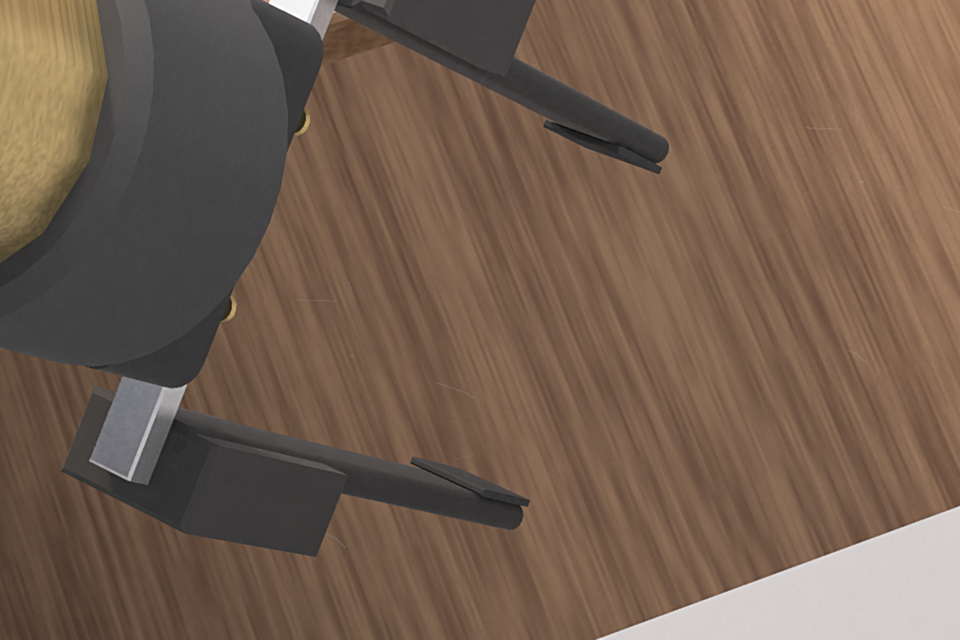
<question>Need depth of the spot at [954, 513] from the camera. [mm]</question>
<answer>344 mm</answer>
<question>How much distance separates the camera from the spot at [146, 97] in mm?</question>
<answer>382 mm</answer>
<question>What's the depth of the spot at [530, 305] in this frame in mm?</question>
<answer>1441 mm</answer>
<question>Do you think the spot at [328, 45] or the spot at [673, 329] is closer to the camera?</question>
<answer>the spot at [328, 45]</answer>
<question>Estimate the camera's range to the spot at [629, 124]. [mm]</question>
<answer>539 mm</answer>
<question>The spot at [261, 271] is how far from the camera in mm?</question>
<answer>1436 mm</answer>
